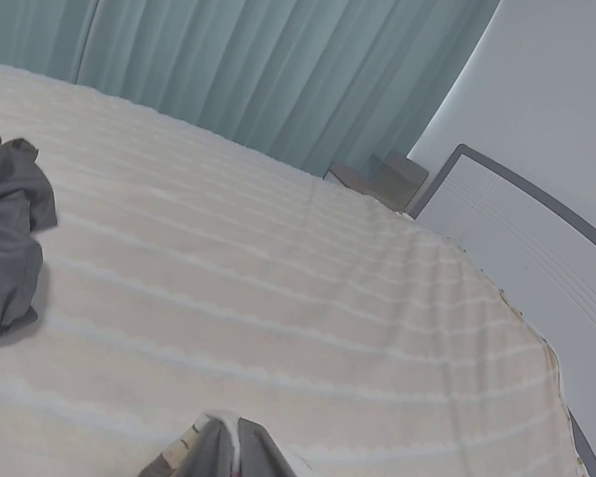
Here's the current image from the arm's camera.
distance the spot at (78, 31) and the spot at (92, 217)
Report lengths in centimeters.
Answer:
115.8 centimeters.
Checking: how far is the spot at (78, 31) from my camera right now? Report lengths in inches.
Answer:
34.7 inches.
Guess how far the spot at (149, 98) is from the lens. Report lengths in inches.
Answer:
46.6 inches.
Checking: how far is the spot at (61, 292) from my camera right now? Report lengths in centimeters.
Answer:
22.7 centimeters.
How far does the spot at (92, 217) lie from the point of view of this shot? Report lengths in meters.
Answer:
0.337 meters.
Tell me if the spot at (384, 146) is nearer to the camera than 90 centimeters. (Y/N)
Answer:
N.
